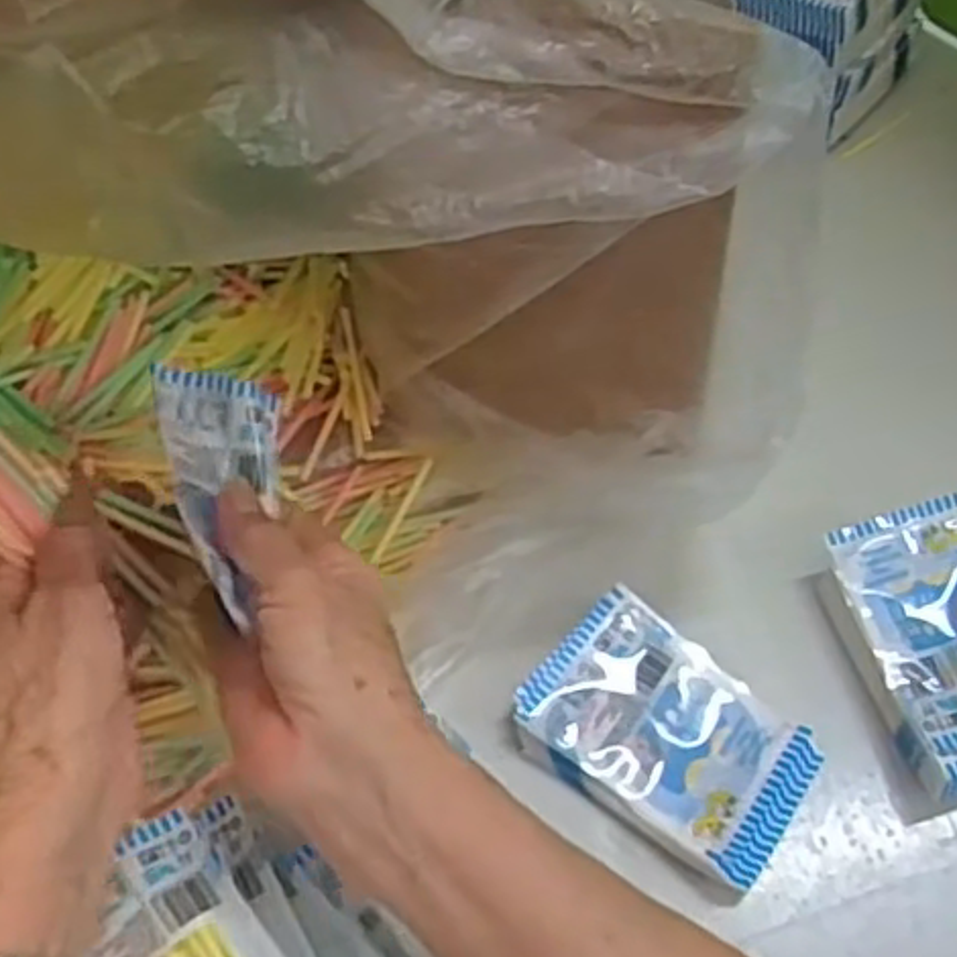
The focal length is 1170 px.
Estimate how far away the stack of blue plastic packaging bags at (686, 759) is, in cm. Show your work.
Edges: (546, 655), (782, 840)
Real span ≈ 12.3 cm
Span in pixels = √((782 - 546)² + (840 - 655)²) = 300 px
Distance = focal length · real span / span in pixels = 1170 · 12.3 / 300 = 48.0 cm
